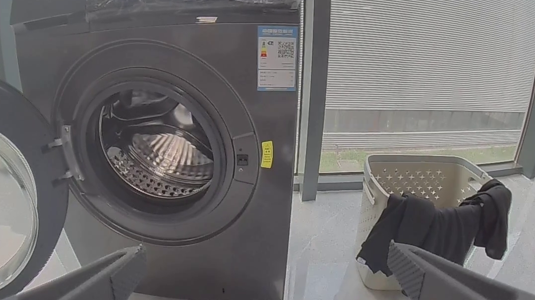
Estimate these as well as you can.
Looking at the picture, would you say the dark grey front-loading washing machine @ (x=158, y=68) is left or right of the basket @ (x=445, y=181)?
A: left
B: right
A
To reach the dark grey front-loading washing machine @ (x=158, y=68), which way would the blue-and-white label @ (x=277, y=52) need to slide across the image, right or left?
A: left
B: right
A
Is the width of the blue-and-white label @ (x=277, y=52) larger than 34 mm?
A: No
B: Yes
B
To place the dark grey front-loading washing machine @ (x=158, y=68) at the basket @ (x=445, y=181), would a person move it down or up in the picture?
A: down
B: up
A
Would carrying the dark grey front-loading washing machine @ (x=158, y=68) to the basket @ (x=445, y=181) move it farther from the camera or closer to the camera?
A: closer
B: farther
B
